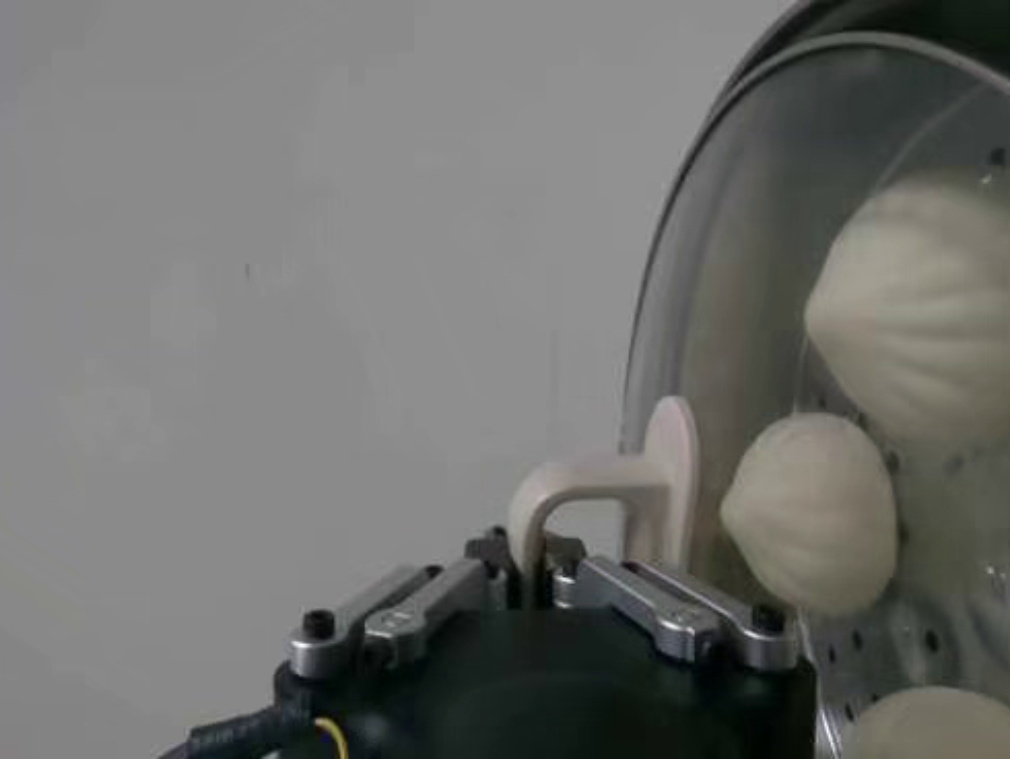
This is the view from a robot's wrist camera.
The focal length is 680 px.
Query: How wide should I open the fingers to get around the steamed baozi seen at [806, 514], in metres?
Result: About 0.060 m across.
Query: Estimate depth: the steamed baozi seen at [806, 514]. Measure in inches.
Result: It's 9.5 in away.
